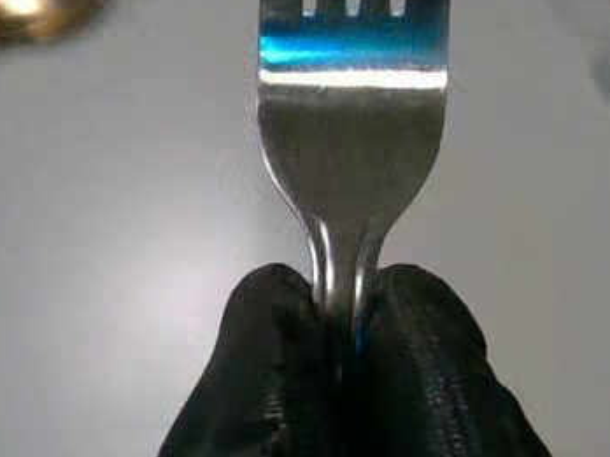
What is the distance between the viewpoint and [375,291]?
94mm

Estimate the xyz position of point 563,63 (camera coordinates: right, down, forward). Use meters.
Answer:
(0.102, -0.065, 0.281)

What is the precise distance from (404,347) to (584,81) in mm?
231

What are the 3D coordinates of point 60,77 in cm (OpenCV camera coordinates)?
(-8.8, -5.4, 24.8)

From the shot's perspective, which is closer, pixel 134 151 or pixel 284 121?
pixel 284 121

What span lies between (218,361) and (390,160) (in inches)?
1.72

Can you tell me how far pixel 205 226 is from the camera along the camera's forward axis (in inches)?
8.32

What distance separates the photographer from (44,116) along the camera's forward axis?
23.5 cm

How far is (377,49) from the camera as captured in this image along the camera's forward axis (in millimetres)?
109

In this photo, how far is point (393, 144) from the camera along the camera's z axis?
106 millimetres

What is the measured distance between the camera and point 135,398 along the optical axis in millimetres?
175

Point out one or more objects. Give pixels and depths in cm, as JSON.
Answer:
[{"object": "silver metal fork", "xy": [353, 42], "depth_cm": 10.9}]

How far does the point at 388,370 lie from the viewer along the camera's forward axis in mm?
76

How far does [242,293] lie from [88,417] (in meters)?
0.101

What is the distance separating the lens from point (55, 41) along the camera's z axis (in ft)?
0.861

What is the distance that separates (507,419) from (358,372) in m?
0.021

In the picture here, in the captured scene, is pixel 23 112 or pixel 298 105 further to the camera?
pixel 23 112
